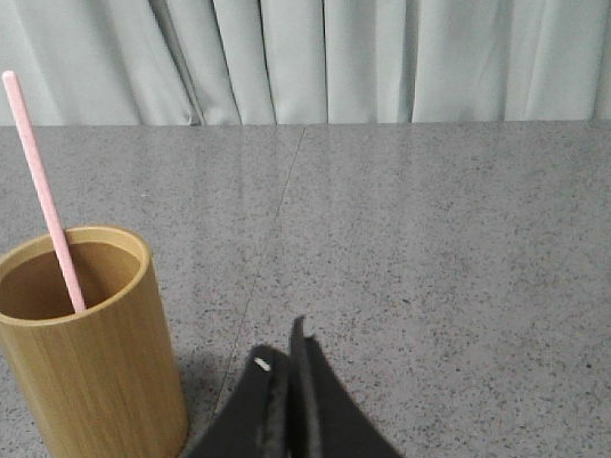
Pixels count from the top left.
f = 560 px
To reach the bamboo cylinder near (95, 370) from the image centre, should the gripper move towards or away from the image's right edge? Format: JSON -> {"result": "away from"}
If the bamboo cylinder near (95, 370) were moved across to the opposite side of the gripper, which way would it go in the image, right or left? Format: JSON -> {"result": "right"}
